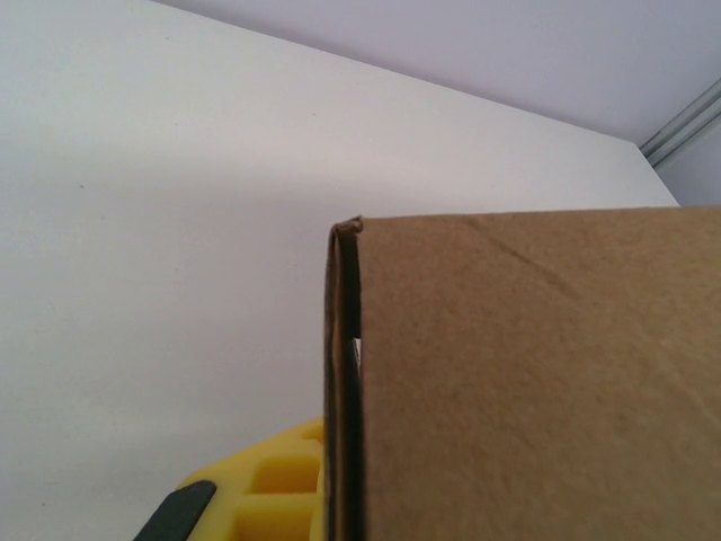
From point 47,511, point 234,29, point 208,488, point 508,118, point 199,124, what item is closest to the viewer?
point 208,488

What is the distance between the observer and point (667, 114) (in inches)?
24.88

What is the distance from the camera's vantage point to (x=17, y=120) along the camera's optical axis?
0.842 feet

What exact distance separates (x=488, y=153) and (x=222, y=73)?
0.27 m

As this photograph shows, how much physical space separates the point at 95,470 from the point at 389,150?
0.31 m

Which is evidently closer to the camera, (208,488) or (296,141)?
(208,488)

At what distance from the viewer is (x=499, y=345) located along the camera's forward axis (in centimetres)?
6.3

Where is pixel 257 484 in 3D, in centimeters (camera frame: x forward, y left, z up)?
(7.0, 1.6, -3.4)

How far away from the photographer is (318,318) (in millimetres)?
265

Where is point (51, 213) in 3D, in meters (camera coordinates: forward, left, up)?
(0.234, 0.163, 0.030)

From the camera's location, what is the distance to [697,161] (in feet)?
2.07

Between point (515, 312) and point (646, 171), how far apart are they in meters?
0.68

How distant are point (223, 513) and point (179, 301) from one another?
0.627 ft

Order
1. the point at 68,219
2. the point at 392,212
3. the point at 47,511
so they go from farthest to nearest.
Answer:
the point at 392,212 → the point at 68,219 → the point at 47,511

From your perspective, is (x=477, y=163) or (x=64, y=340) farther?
(x=477, y=163)

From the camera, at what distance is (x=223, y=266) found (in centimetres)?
25.9

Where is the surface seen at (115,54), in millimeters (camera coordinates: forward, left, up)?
(319, 176, 157)

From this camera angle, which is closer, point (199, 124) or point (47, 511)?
point (47, 511)

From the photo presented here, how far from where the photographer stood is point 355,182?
0.35 meters

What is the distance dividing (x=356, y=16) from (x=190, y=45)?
15.5 centimetres

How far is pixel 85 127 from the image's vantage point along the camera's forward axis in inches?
10.74

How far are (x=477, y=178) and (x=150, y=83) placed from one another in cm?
28.9

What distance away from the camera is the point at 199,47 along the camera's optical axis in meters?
0.36
